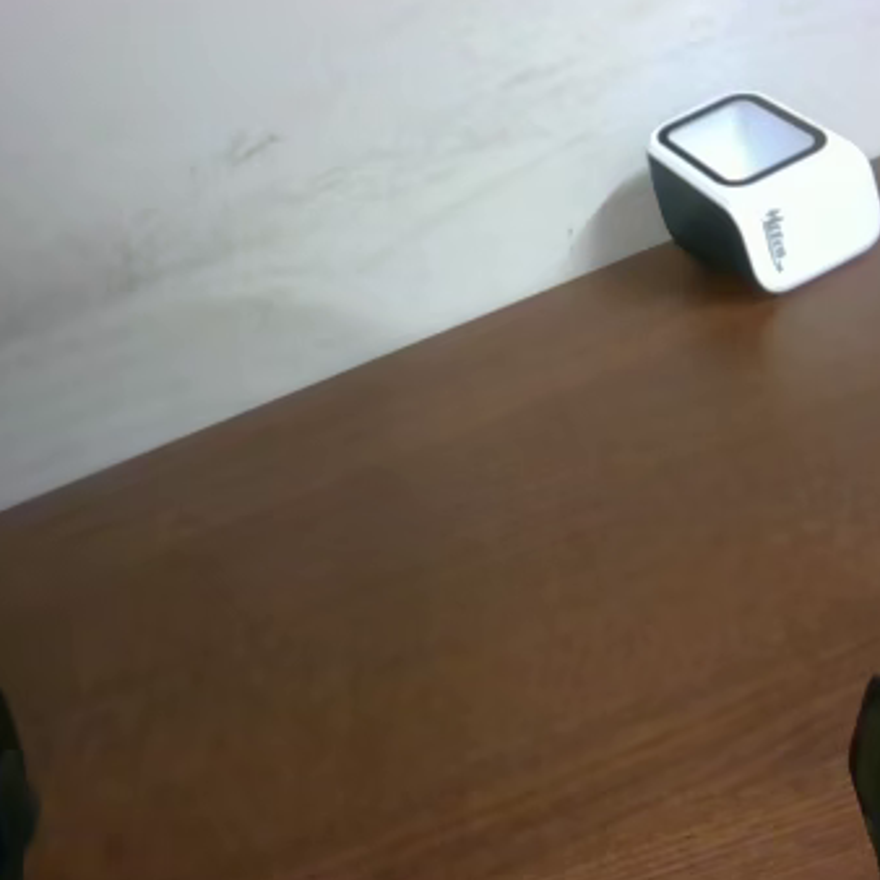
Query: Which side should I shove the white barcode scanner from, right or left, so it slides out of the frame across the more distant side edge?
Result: Right
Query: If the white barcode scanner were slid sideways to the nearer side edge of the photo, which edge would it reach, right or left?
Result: Right
